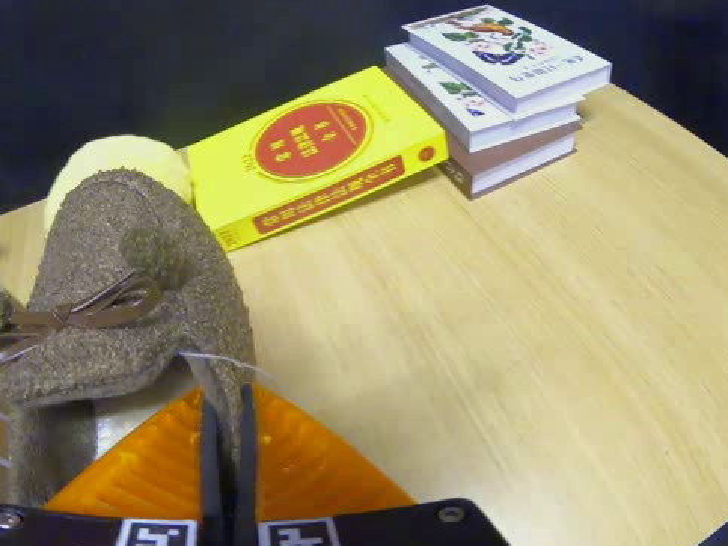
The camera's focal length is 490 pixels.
* **estimated depth of the yellow book at x=318, y=154:** 0.487 m
* **closer: the spot at pixel x=148, y=130 or the counter at x=550, y=334:** the counter at x=550, y=334
* **the spot at pixel x=109, y=159 distance from lens:** 0.409 m
* **distance camera to the spot at pixel x=395, y=513:** 0.083 m
* **depth of the spot at pixel x=487, y=279:** 0.433 m
* **the spot at pixel x=371, y=207 distance to camera:** 0.506 m
* **further back: the spot at pixel x=137, y=380 or the spot at pixel x=139, y=442:** the spot at pixel x=137, y=380
